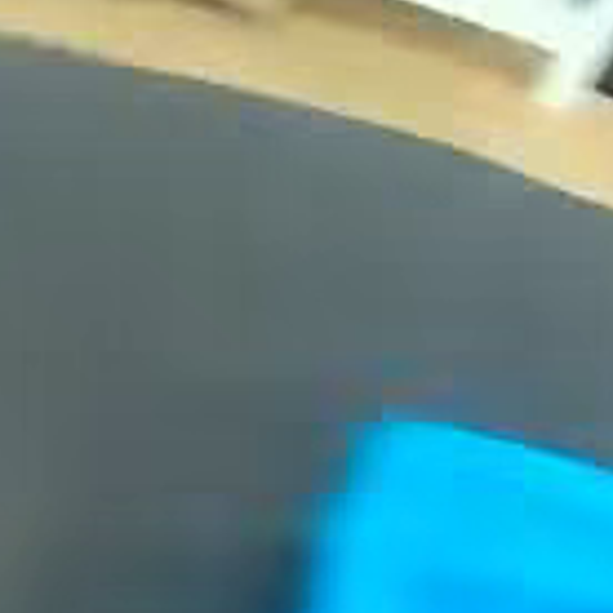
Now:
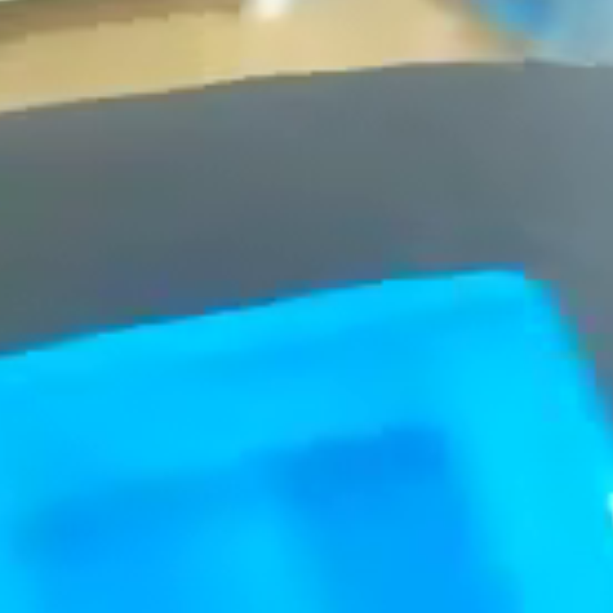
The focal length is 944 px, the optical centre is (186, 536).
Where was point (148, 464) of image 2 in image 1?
[470, 573]
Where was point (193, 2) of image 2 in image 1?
[482, 56]
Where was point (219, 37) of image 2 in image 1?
[494, 103]
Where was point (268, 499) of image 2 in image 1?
out of view
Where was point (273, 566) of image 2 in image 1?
out of view
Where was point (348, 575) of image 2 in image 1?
out of view
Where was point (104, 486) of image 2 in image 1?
[420, 573]
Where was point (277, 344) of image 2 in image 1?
out of view
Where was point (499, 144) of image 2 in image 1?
out of view
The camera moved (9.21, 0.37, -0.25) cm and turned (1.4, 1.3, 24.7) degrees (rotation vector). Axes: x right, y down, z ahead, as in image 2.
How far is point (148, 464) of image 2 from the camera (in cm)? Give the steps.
Match in image 1: (470, 573)
Lens distortion: too large to triangulate
Depth by eye ≈ 29.0 cm
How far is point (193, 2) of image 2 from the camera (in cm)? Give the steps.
Match in image 1: (482, 56)
Lens distortion: too large to triangulate
Depth by eye ≈ 143.4 cm
